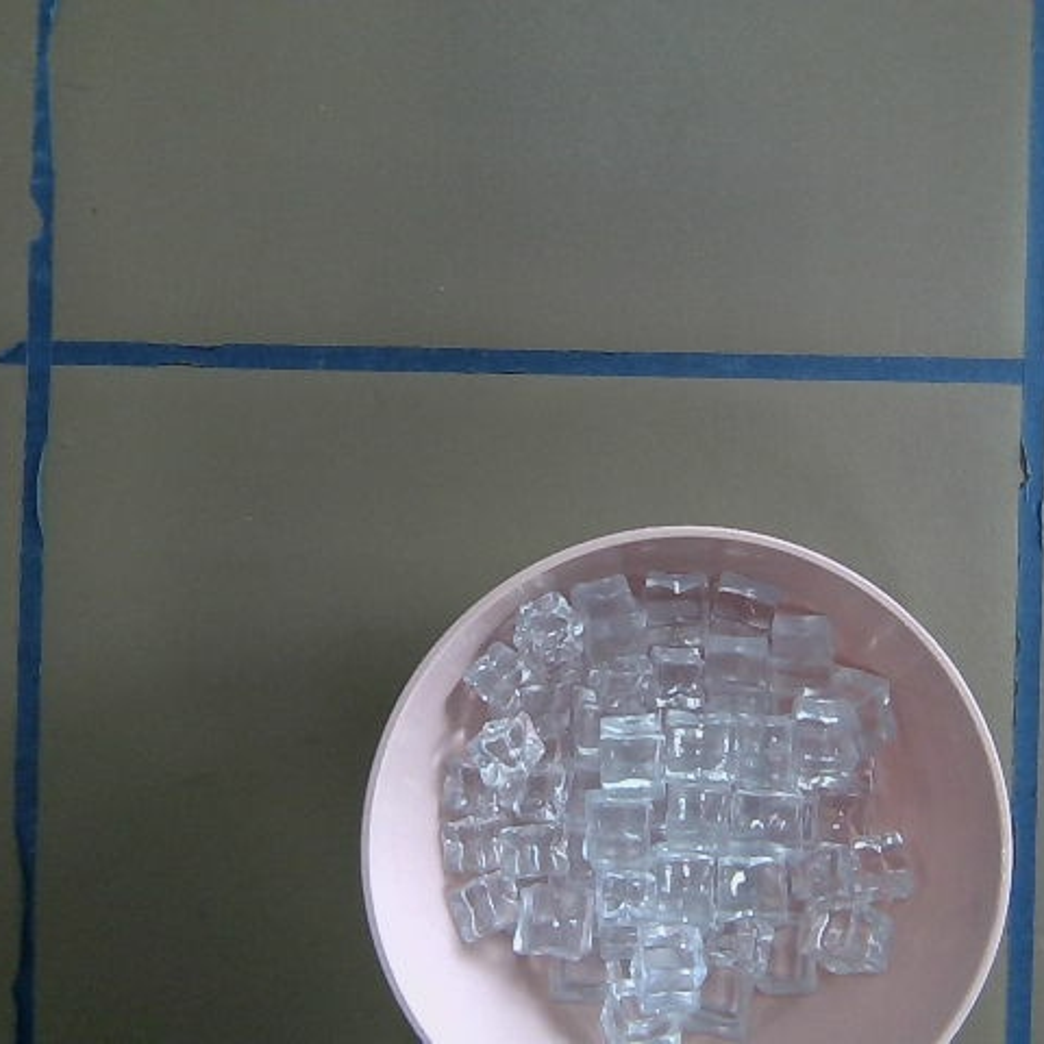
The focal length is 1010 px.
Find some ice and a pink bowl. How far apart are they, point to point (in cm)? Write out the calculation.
Ice: at (483, 908), depth ≈ 35.5 cm
Pink bowl: at (466, 995), depth ≈ 34.1 cm
Difference in the image plane ≈ 2.5 cm
Depth difference = 35.5 - 34.1 = 1.4 cm
Straight-line distance = sqrt(difference in the image plane^2 + depth difference^2) = sqrt(2.5^2 + 1.4^2) = 2.9 cm
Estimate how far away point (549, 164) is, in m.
0.41
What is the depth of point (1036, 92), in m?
0.41
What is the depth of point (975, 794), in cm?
32.2
